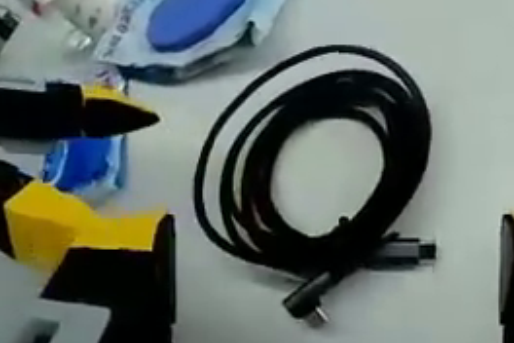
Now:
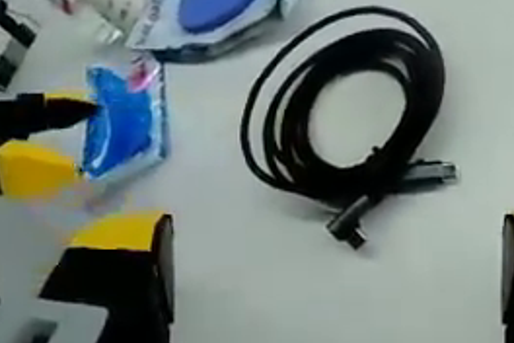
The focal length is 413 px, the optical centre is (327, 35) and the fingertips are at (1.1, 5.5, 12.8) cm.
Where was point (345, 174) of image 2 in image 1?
[310, 243]
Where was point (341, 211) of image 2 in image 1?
[302, 284]
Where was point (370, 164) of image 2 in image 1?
[338, 237]
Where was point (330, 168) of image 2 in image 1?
[294, 233]
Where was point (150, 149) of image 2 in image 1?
[106, 177]
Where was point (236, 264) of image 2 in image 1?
[188, 322]
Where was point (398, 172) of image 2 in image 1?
[369, 247]
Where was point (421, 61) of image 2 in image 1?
[403, 112]
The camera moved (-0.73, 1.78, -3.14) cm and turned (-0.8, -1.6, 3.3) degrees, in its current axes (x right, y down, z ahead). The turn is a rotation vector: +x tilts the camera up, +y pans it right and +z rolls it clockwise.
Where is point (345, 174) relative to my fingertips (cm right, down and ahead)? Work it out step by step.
In image 1: (310, 243)
Lens distortion: too large to triangulate
Estimated depth ≈ 18.2 cm
Right of the camera ≈ 0.8 cm
Down from the camera ≈ 6.4 cm
From the fingertips = (right, down, depth) - fingertips = (0.8, 6.4, 18.2) - (1.1, 5.5, 12.8) = (-0.3, 0.9, 5.4) cm
Would the fingertips close on that exact spot? no
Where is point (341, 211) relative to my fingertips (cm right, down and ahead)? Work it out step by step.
In image 1: (302, 284)
Lens distortion: too large to triangulate
Estimated depth ≈ 17.1 cm
Right of the camera ≈ 0.6 cm
Down from the camera ≈ 7.8 cm
From the fingertips = (right, down, depth) - fingertips = (0.6, 7.8, 17.1) - (1.1, 5.5, 12.8) = (-0.5, 2.3, 4.3) cm
Would the fingertips close on that exact spot? no
